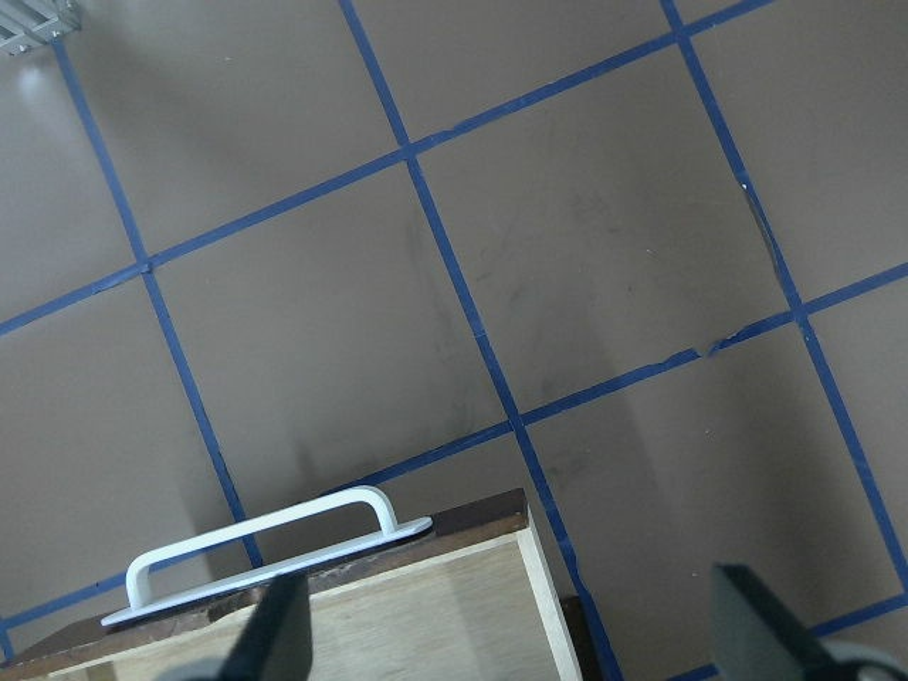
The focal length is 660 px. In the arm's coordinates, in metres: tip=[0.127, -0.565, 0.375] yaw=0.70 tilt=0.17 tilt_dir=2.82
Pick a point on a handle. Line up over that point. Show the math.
Handle: pixel (358, 495)
Spot straight below the gripper: (516, 435)
Offset right in the image: about -0.091 m
Offset up in the image: about -0.020 m
Image right, in the arm's axes = (cos(yaw), sin(yaw)) = (cos(0.70), sin(0.70)) = (0.765, 0.644)
Image up, in the arm's axes = (-sin(yaw), cos(yaw)) = (-0.644, 0.765)
Move = offset right * image right + offset up * image up = -0.091 * (0.765, 0.644) + (-0.020) * (-0.644, 0.765) = (-0.057, -0.074) m
New position = tip + move = (0.127, -0.565) + (-0.057, -0.074) = (0.070, -0.639) m
Distance to move = sqrt((-0.057)^2 + (-0.074)^2) = 0.093 m
Lined up before the move (within 0.02 m)? 0.093 >= 0.02, so no
